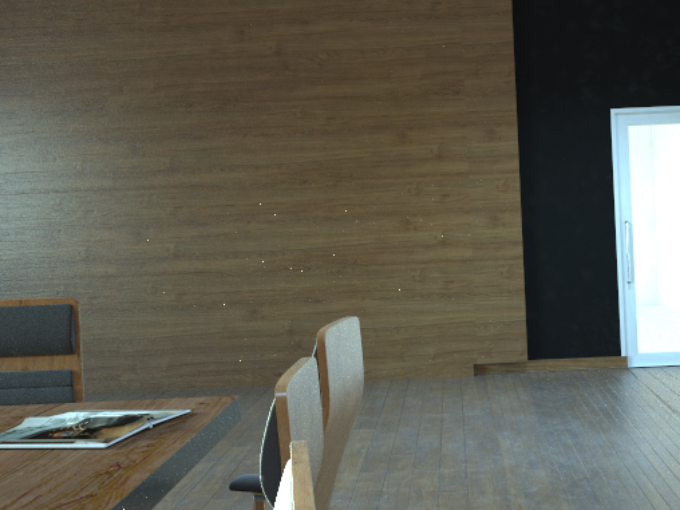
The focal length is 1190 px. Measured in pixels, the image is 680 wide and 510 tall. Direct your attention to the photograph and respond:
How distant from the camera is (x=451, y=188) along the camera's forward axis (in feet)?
31.9

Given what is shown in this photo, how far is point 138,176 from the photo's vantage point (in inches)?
392

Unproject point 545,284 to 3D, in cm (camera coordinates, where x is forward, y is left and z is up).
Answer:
(979, -171, -25)

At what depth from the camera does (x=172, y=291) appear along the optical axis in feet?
32.7

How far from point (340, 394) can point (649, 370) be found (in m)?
7.21

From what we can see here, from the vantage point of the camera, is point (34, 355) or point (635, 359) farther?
point (635, 359)

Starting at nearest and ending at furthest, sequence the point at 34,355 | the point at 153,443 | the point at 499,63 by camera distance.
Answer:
the point at 153,443 → the point at 34,355 → the point at 499,63

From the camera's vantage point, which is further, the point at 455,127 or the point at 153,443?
the point at 455,127

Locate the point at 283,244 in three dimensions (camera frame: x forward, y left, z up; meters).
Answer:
(9.87, 0.46, 0.09)

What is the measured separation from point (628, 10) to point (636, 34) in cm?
21

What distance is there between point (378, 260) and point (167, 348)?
6.17 feet

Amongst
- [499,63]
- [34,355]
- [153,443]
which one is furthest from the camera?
[499,63]

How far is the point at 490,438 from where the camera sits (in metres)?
7.11

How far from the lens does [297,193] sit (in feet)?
32.3

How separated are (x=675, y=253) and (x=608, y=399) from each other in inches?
79.3

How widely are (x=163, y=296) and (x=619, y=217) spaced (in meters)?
3.82

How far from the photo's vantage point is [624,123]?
381 inches

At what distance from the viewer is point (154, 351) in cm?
1000

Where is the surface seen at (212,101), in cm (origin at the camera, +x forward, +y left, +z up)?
(989, 105, 127)

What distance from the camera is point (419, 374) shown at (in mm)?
9781

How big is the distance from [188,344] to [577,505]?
5.15m

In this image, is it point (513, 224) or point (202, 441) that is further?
point (513, 224)

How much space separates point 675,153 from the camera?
967 cm
